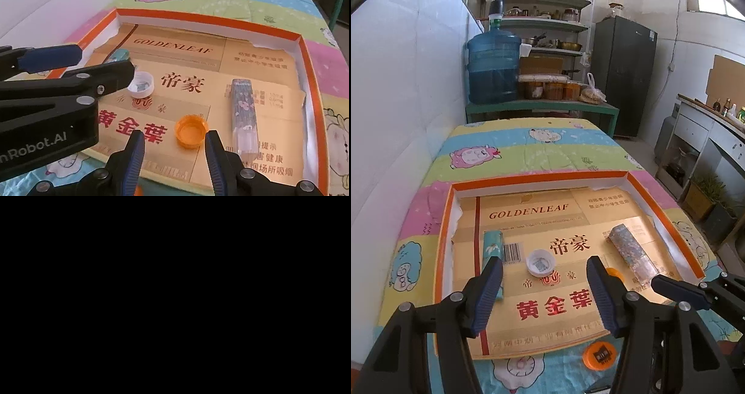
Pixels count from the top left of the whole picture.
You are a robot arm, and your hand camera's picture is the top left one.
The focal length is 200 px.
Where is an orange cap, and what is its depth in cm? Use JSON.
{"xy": [191, 131], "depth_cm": 18.0}
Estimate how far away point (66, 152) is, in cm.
6.1
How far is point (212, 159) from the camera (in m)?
0.10
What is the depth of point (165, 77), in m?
0.23
